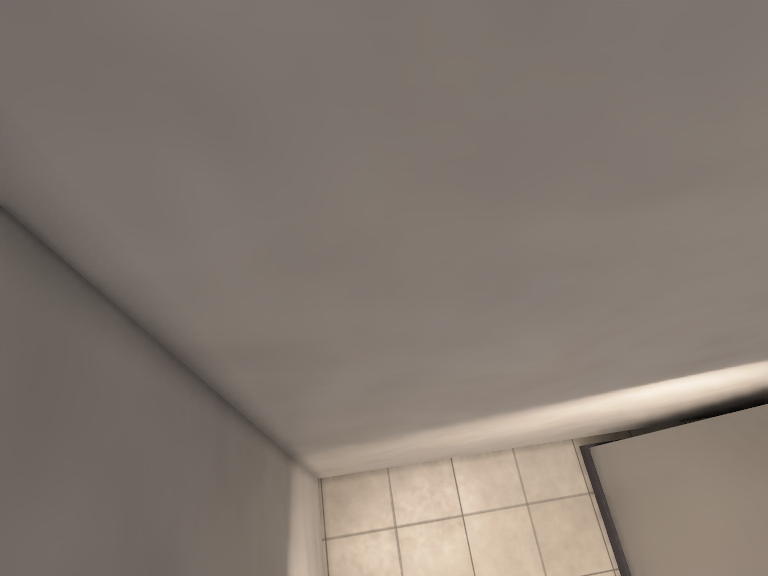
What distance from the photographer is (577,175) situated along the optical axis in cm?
29.5

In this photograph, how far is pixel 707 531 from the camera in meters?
1.880

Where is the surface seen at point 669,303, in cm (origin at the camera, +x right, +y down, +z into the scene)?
(37.4, 2.0, 57.7)

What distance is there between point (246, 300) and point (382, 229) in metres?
0.148

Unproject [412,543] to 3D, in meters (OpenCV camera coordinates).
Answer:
(0.162, 1.450, 2.496)

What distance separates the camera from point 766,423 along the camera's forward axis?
1570 millimetres

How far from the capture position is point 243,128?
219 millimetres

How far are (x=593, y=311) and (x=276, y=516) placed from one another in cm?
86.6

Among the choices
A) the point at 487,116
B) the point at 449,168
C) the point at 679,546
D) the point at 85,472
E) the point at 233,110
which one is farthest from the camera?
the point at 679,546

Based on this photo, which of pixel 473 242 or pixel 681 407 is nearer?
pixel 473 242

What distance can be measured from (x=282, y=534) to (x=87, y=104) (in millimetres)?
1143

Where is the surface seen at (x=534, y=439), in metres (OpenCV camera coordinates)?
(0.812, 0.818, 2.374)

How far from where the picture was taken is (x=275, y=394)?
69.6 cm

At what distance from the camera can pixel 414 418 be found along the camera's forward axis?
44.04 inches

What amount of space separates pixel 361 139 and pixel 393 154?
23mm

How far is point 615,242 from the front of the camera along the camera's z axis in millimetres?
393

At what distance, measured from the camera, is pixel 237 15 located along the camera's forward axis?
6.68 inches

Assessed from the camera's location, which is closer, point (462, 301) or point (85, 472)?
point (85, 472)

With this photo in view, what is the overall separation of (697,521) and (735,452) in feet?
1.461

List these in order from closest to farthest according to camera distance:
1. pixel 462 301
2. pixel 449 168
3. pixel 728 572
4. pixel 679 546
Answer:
pixel 449 168 → pixel 462 301 → pixel 728 572 → pixel 679 546

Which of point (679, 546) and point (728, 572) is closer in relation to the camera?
point (728, 572)

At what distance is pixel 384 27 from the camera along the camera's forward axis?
7.20 inches

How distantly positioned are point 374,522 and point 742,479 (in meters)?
1.769
